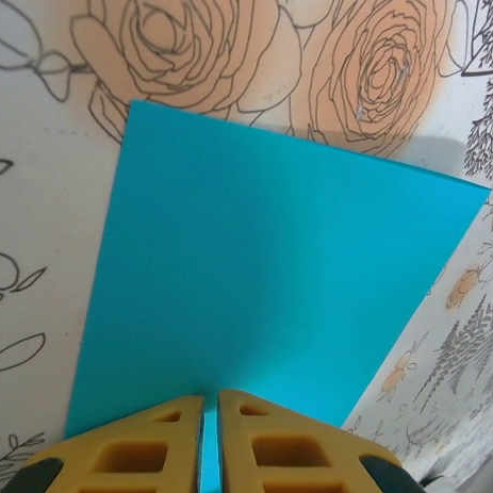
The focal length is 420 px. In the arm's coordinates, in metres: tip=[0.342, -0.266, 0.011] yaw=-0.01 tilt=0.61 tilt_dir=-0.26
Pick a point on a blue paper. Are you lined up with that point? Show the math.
Blue paper: at (267, 263)
Spot straight below the gripper: (204, 405)
Gap right in the picture: about 0.014 m
Gap up in the picture: about 0.035 m
Picture right, in the arm's axes = (cos(yaw), sin(yaw)) = (cos(-0.01), sin(-0.01)) = (1.000, -0.010)
Picture up, in the arm's axes = (-sin(yaw), cos(yaw)) = (0.010, 1.000)
Move = gap right * picture right + gap up * picture up = 0.014 * (1.000, -0.010) + 0.035 * (0.010, 1.000) = (0.014, 0.035) m
Goal = tip + move = (0.342, -0.266) + (0.014, 0.035) = (0.356, -0.231) m
Length of the move = sqrt(0.014^2 + 0.035^2) = 0.038 m
Lined up (within 0.02 m)? 0.038 >= 0.02, so no
